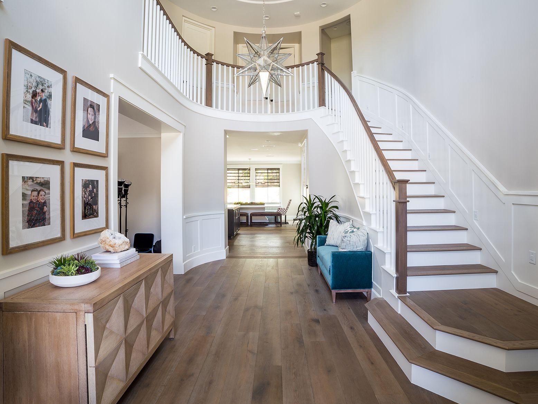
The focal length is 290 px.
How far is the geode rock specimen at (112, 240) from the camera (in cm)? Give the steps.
Endpoints: (97, 240), (129, 240)
Actual size ≈ 23.5 cm
Apparent size = 129 - 97 = 32 px
Distance = focal length × actual size / apparent size = 290 × 23.5 / 32 = 213.0 cm
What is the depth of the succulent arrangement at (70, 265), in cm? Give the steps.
Endpoints: (50, 272), (99, 267)
Actual size ≈ 29.0 cm
Apparent size = √((99 - 50)² + (272 - 267)²) = 49 px
Distance = focal length × actual size / apparent size = 290 × 29.0 / 49 = 171.6 cm
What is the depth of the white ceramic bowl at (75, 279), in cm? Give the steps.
Endpoints: (49, 281), (100, 273)
Actual size ≈ 29.4 cm
Apparent size = √((100 - 49)² + (281 - 273)²) = 52 px
Distance = focal length × actual size / apparent size = 290 × 29.4 / 52 = 164.0 cm
